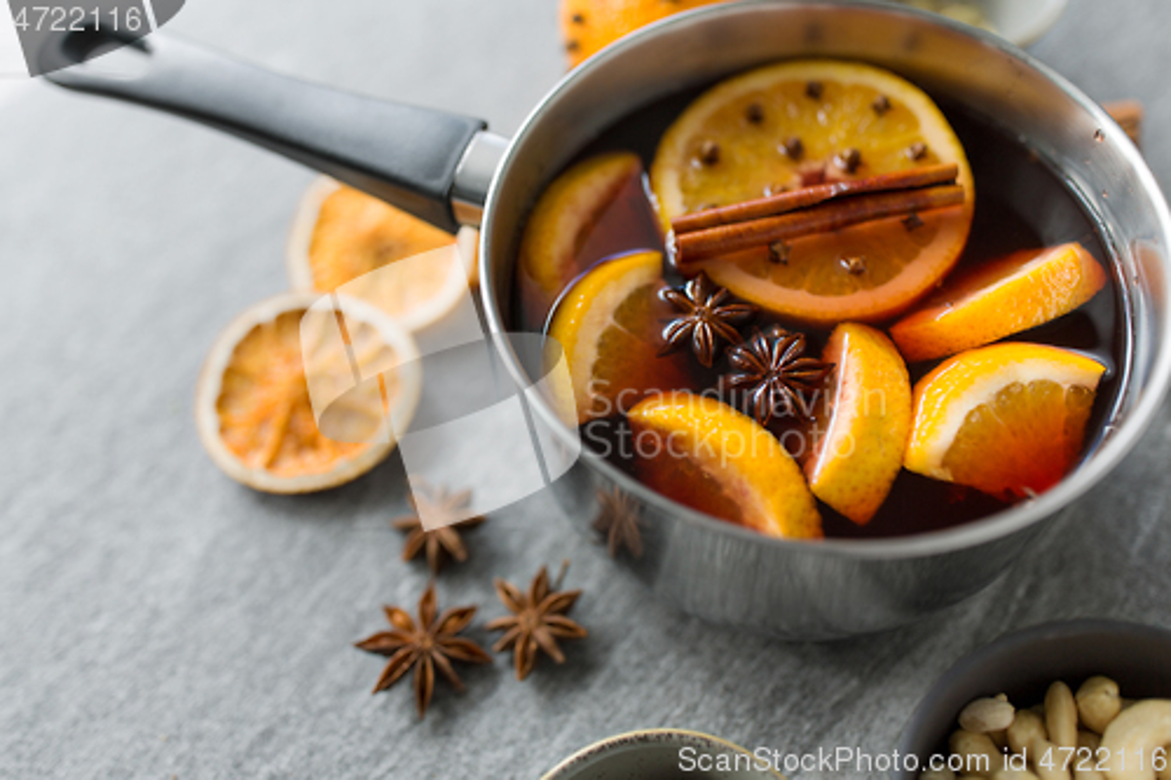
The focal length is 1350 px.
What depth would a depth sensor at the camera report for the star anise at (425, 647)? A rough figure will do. about 0.35 meters
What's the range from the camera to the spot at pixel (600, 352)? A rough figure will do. about 0.32 meters
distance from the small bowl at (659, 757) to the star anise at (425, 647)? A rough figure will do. about 0.07 meters
